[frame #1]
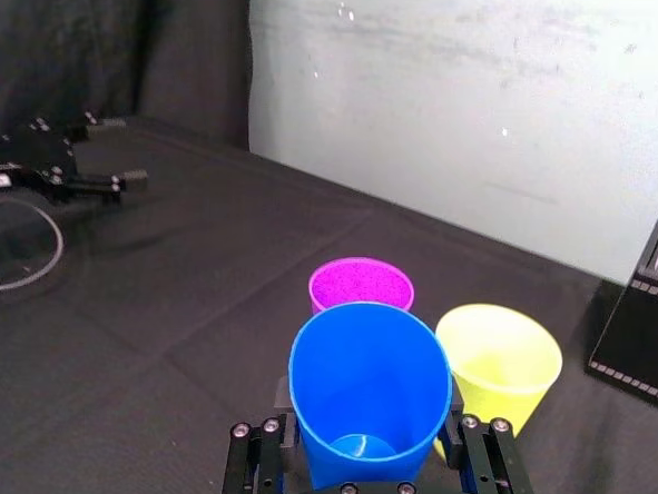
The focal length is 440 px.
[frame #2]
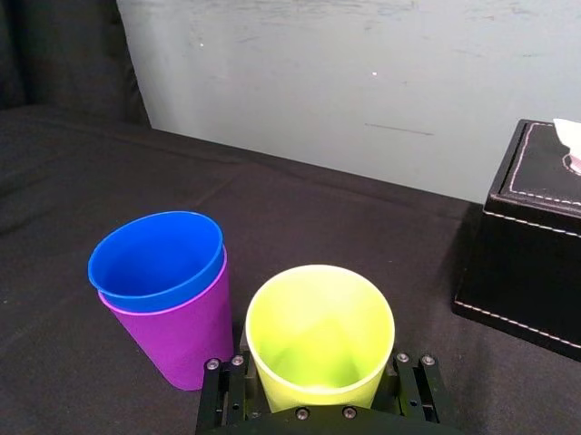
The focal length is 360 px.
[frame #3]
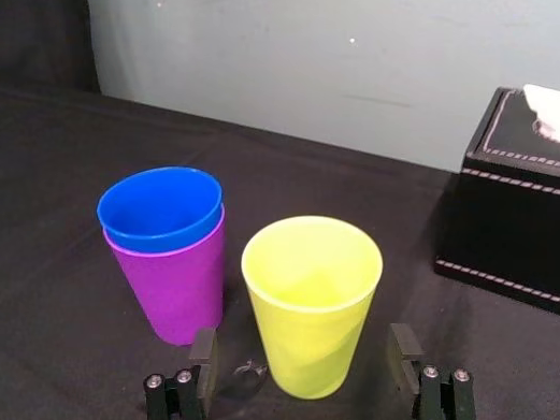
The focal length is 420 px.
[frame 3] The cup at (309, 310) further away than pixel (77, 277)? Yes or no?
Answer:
no
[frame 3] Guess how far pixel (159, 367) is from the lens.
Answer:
Roughly 0.242 metres.
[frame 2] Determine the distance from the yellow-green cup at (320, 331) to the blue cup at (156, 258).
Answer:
0.103 metres or so.
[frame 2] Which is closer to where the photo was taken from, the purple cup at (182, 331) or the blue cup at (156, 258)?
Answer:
It looks like the purple cup is nearer.
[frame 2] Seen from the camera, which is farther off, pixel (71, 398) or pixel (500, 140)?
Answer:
Pixel (500, 140) is further away.
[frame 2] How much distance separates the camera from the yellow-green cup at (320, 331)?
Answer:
It's about 0.184 metres away.
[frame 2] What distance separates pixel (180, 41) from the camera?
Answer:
About 0.790 metres from the camera.
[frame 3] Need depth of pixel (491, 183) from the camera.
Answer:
About 0.244 metres.
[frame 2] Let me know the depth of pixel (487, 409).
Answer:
Its depth is about 0.193 metres.
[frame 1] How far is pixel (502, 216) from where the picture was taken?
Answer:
0.739 metres from the camera.
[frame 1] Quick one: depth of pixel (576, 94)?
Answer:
Roughly 0.601 metres.
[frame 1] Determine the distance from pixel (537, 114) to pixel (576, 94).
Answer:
Roughly 0.057 metres.
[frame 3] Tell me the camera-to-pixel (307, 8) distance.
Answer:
The camera is 0.661 metres from pixel (307, 8).
